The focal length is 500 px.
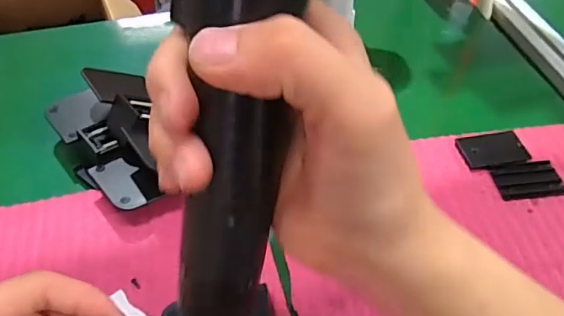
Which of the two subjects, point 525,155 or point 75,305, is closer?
point 75,305

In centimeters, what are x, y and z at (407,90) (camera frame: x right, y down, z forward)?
(13.1, -7.0, 52.2)

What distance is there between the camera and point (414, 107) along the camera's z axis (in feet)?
1.66

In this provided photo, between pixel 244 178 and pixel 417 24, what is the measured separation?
0.55 meters

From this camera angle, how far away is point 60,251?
1.276 ft

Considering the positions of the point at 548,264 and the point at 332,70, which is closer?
the point at 332,70

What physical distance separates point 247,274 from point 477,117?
36.7 cm

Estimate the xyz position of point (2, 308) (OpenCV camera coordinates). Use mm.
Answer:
(-120, 64, 215)

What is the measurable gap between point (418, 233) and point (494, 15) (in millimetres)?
534

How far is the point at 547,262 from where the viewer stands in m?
0.37

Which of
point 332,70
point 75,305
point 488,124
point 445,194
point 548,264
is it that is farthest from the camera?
point 488,124

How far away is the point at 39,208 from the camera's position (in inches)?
16.40

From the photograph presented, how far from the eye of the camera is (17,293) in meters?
0.22

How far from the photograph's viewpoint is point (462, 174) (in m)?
0.43

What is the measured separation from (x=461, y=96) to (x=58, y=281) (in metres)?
0.41

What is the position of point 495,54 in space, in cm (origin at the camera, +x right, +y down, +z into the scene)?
(24.1, -11.7, 56.6)

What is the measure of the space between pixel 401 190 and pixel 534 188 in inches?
12.36

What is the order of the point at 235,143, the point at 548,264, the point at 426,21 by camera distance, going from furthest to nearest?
the point at 426,21 > the point at 548,264 > the point at 235,143

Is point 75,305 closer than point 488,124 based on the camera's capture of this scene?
Yes

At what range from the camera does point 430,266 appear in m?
0.17

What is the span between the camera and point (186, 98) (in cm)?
15.9

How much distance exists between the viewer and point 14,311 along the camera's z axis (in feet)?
0.72

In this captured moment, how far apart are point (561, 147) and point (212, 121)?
388 mm
